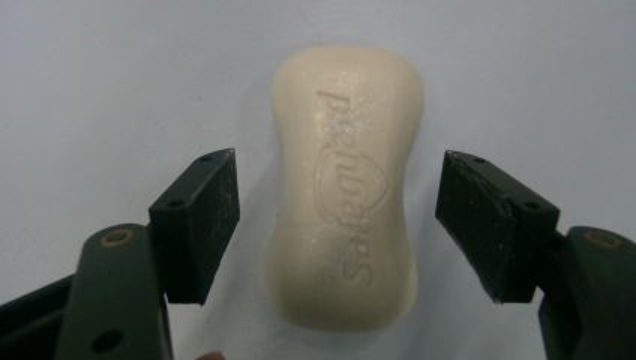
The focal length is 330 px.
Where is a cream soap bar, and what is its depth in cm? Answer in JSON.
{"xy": [341, 272], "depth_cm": 9.5}
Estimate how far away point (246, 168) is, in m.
0.128
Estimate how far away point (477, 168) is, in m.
0.089
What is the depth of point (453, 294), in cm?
12.5
